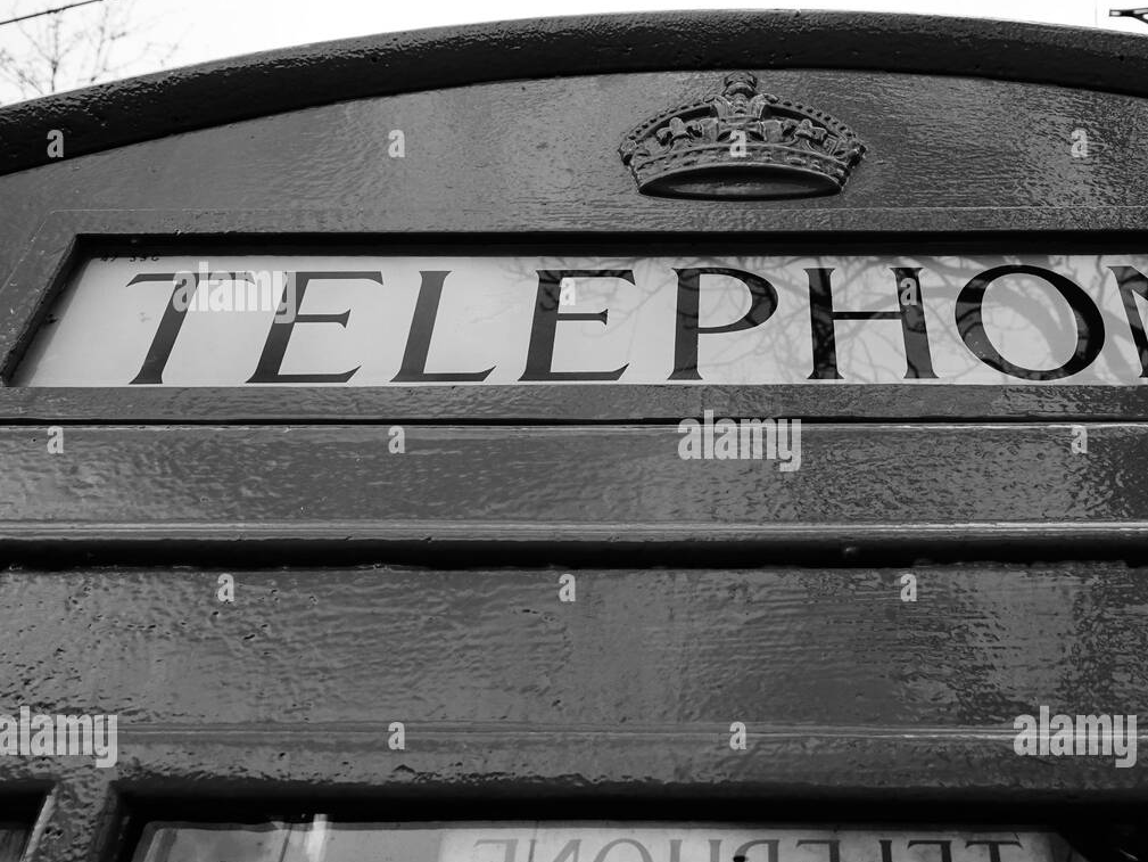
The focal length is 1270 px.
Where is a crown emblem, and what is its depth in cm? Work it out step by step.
Position in the image: (740, 148)
Edge pixels: (621, 148), (864, 148)
Size in pixels = 864 − 621 = 243 px
Physical size ≈ 11.5 cm
Depth = focal length × physical size / size in pixels = 1270 × 11.5 / 243 = 60.1 cm
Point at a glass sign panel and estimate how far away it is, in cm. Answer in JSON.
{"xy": [738, 322], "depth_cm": 55.8}
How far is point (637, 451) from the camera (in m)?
0.523
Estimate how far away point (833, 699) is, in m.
0.471
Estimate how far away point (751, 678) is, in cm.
47.8
